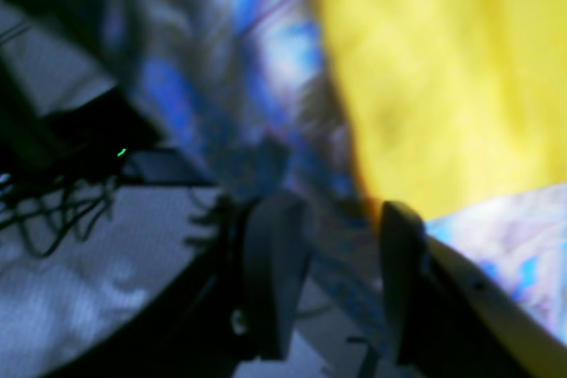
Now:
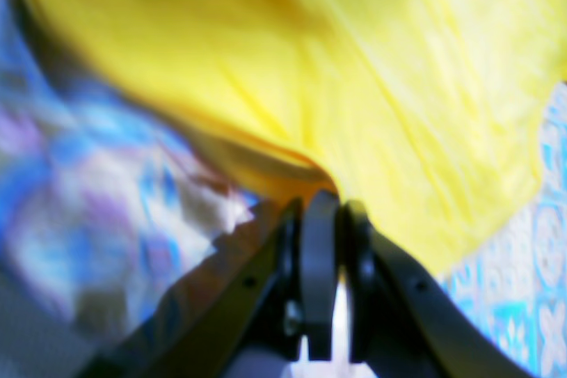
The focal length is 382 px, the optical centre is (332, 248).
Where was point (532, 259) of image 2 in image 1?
out of view
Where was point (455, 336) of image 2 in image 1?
on the gripper
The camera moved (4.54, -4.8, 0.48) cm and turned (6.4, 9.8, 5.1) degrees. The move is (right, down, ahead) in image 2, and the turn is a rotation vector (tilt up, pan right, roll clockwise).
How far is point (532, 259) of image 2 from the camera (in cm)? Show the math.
Match in image 1: out of view, so can't triangulate
Depth by eye ~ 34.5 cm
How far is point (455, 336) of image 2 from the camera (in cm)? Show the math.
Match in image 1: it moves with the camera, so can't triangulate
Depth by eye ~ 6.8 cm
